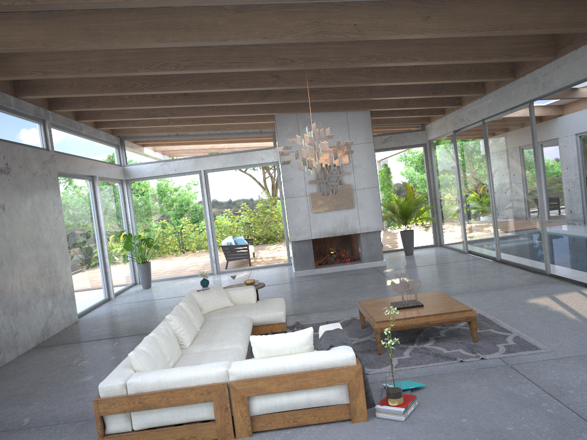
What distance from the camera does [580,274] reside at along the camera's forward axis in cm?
777

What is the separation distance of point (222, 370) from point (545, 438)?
219 cm

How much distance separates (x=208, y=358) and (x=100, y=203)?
23.7 feet

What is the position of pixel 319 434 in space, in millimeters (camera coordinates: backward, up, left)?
(-3620, -1529, -186)

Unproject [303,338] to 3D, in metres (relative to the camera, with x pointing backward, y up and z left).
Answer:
(-3.90, -0.91, -0.08)

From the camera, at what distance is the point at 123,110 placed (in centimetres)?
1015

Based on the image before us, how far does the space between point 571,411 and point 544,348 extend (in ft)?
4.34

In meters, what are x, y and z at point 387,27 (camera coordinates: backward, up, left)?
(-5.57, 2.11, -1.03)

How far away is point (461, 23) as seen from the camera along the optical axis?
5.58 meters

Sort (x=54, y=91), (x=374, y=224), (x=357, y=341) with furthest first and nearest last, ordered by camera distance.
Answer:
(x=374, y=224) > (x=54, y=91) > (x=357, y=341)

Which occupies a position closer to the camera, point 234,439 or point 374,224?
point 234,439

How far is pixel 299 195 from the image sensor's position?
35.8ft

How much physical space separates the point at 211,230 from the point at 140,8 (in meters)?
7.93

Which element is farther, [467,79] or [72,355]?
[467,79]

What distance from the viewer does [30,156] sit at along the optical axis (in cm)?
801

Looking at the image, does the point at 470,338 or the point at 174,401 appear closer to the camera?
the point at 174,401

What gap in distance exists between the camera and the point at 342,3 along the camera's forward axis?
554 cm

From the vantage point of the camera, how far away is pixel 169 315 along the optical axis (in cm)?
516

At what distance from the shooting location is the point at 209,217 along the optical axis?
1297 cm

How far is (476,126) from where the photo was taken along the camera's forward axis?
33.4ft

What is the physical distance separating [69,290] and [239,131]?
19.6ft

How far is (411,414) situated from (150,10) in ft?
15.6

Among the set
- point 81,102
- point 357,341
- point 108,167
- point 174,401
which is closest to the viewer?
point 174,401
